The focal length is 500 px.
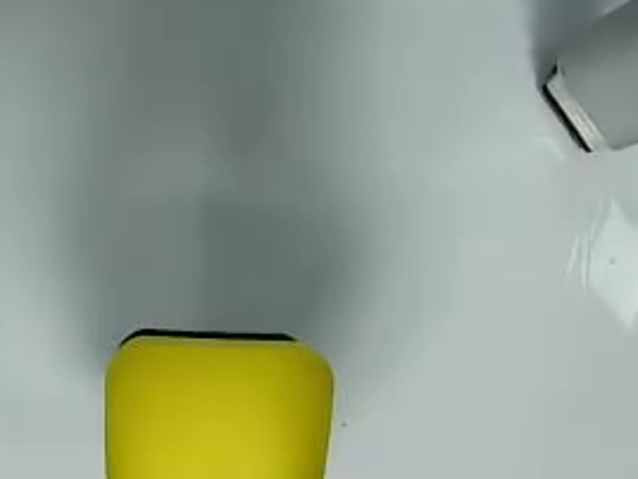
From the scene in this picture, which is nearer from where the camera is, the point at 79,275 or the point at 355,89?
the point at 79,275

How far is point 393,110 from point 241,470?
144 millimetres

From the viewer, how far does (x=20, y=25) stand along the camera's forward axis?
15.5cm

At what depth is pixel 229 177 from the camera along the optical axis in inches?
6.66

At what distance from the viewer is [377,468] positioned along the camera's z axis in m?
0.174

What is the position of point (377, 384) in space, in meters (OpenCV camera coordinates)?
(0.022, 0.052, 0.176)

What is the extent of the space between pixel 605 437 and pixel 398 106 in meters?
0.183

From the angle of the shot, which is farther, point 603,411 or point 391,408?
point 603,411

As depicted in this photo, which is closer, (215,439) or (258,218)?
(215,439)

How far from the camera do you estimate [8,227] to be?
0.485 feet

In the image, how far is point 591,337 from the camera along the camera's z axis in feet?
0.674

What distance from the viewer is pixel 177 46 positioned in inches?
6.66

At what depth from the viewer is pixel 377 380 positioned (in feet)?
0.579

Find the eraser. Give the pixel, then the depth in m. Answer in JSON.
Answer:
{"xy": [217, 444], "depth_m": 0.086}

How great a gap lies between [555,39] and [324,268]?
0.548 ft

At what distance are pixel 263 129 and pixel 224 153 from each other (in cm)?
1.6

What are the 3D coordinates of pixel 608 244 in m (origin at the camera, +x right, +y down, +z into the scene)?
(0.140, -0.001, 0.212)

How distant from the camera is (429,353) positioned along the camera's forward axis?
0.599 ft
